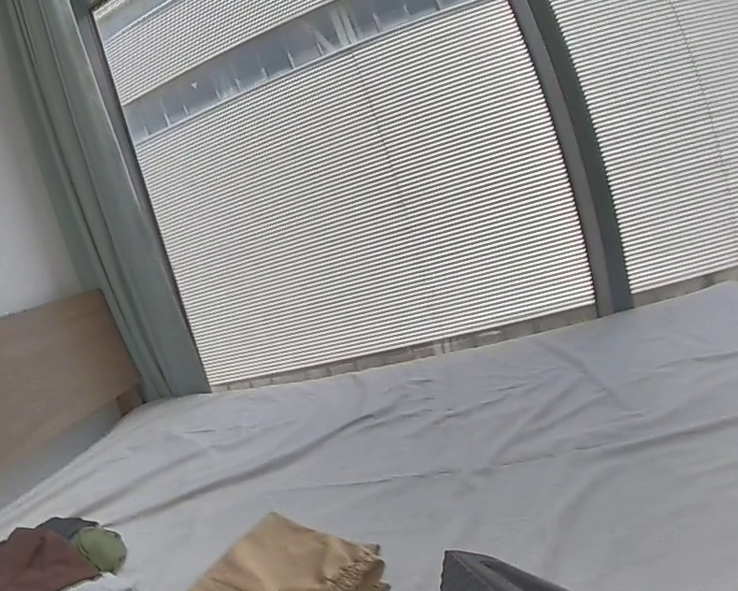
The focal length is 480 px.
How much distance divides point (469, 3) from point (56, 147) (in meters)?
1.47

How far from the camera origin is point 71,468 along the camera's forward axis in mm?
1111

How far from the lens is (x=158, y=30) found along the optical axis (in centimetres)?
154.0

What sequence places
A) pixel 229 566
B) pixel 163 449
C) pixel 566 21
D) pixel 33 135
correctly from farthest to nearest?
pixel 33 135 → pixel 566 21 → pixel 163 449 → pixel 229 566

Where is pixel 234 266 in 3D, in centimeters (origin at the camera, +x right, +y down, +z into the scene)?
(-45.7, -10.4, 162.5)

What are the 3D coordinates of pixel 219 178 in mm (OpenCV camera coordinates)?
(-499, -409, 1591)

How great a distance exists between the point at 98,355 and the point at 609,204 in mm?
1658

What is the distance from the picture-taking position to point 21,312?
1198mm

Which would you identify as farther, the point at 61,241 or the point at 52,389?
the point at 61,241

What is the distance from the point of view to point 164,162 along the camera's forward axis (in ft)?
5.29

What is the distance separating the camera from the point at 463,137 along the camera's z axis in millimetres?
1483

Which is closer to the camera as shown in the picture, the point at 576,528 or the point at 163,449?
the point at 576,528

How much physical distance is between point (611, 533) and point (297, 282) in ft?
4.00

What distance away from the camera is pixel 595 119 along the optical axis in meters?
1.34

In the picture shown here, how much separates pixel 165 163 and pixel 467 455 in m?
1.40

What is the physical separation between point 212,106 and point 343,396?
106.8cm

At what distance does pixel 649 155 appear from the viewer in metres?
1.33

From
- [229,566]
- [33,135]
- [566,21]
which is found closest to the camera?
[229,566]

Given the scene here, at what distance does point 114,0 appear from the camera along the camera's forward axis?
1.54 meters

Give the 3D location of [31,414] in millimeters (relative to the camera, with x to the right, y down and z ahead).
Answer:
(-939, 344, 1123)

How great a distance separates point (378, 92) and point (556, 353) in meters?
0.91

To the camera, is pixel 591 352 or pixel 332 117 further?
pixel 332 117

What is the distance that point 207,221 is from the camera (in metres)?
1.62
